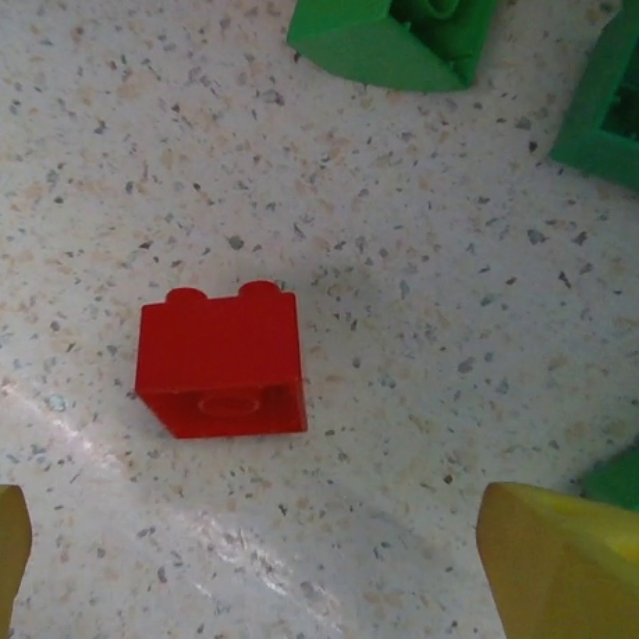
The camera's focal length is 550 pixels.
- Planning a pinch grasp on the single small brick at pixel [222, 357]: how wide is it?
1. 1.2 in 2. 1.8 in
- 1.
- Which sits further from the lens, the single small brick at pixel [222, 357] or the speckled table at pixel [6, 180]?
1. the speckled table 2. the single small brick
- 1.
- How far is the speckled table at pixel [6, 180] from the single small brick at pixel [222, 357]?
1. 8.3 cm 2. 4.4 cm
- 1.
